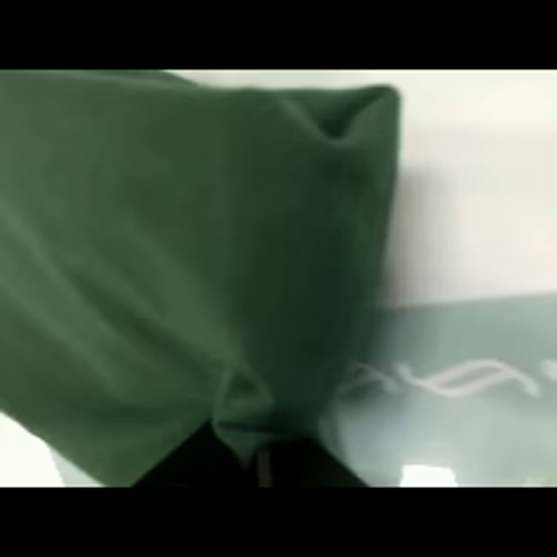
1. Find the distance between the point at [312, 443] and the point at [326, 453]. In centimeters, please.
~0.7 cm
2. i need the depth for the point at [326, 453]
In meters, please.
~0.151 m
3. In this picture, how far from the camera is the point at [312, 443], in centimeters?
~15.7 cm
